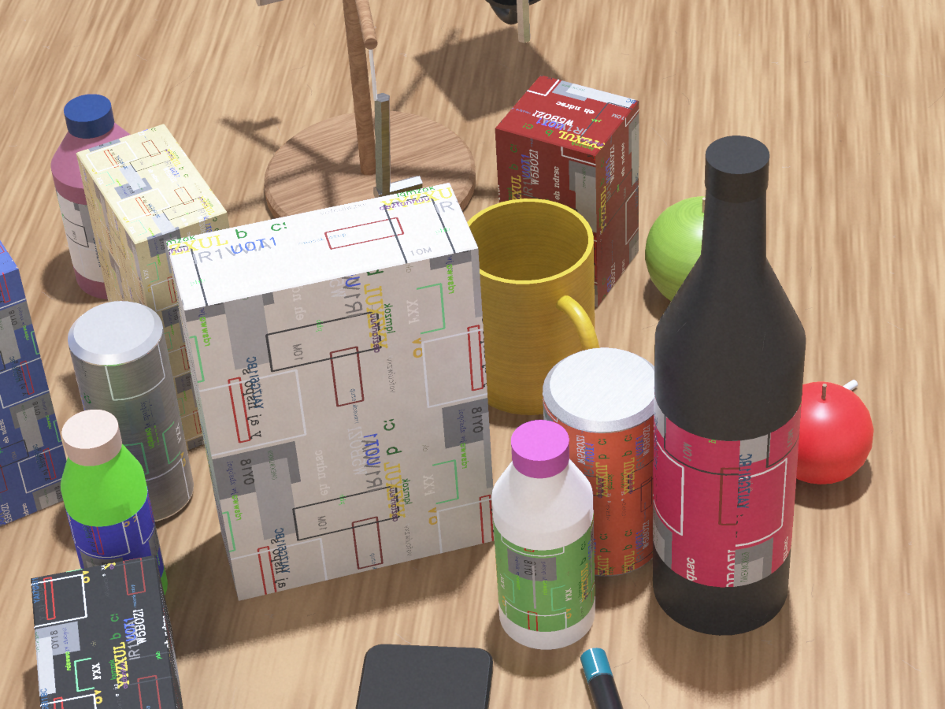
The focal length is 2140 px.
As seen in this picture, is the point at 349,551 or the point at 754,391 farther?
the point at 349,551

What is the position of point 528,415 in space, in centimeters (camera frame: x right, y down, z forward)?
(3.4, 3.8, 131.3)

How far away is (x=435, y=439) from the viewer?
3.841 feet

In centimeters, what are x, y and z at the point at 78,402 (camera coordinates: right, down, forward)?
(-24.8, 3.0, 134.3)

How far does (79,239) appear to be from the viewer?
4.550 feet

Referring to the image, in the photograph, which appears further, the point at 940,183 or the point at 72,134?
the point at 940,183

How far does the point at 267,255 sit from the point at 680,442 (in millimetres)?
231

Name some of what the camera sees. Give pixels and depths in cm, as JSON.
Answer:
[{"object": "hex key", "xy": [384, 154], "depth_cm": 128.6}]

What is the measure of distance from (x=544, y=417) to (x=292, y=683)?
0.200 meters

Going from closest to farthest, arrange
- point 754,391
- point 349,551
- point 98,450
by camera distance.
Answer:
point 754,391, point 98,450, point 349,551

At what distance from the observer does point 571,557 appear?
1131 millimetres

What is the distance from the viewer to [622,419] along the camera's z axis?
1132mm

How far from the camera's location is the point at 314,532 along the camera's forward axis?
119.3 cm

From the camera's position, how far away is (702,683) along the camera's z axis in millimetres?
1152

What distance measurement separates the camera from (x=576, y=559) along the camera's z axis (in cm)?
113.5

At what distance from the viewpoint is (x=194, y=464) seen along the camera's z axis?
1296 mm

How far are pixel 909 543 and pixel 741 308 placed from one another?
25.3 cm

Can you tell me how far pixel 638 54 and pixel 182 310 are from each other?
605mm
